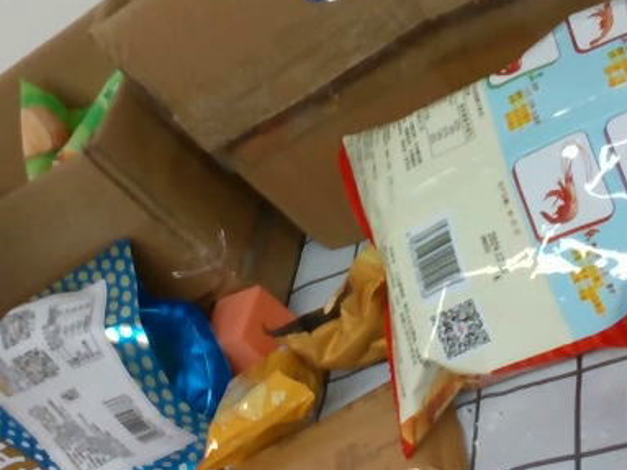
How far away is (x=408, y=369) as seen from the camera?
393mm

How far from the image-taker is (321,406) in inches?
18.74

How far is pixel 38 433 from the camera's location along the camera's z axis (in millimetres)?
539

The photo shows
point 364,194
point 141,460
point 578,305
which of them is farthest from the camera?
point 141,460

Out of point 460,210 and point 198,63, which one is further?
point 198,63

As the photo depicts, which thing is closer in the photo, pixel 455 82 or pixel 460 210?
pixel 460 210

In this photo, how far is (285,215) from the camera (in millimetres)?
594

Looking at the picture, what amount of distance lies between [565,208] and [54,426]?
0.999 ft

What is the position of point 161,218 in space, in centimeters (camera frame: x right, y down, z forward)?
(-7.8, -0.8, 52.2)

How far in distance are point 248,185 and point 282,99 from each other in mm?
93

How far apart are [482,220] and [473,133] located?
37mm

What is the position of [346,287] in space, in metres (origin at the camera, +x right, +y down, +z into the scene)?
(0.016, 0.025, 0.478)

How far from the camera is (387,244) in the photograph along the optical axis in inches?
16.05

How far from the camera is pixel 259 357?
20.99 inches

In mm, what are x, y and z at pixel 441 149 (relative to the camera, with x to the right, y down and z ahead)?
(51, -34, 398)

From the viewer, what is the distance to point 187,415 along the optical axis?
20.08 inches

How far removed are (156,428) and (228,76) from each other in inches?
7.13

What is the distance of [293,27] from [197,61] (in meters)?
0.05

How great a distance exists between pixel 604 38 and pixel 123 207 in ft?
0.84

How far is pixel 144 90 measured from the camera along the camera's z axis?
1.705ft

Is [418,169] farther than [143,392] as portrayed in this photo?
No

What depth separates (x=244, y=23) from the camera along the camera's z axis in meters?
0.46

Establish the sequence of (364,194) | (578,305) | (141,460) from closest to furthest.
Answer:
(578,305), (364,194), (141,460)
